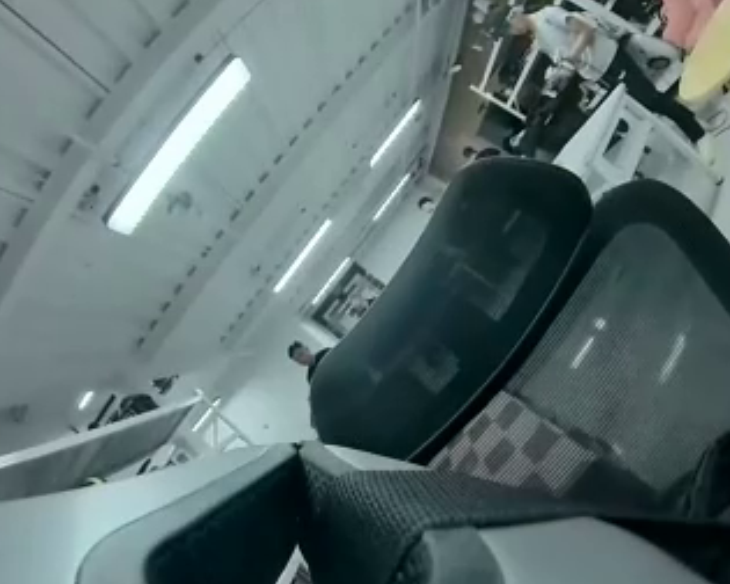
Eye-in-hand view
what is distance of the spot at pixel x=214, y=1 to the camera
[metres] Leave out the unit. 1.392
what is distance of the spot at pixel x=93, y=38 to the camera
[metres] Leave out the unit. 1.105
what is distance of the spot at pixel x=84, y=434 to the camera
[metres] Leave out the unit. 1.363
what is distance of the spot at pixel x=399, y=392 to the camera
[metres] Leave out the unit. 0.359
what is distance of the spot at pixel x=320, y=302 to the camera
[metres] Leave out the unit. 4.433
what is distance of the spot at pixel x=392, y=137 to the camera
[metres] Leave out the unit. 4.177
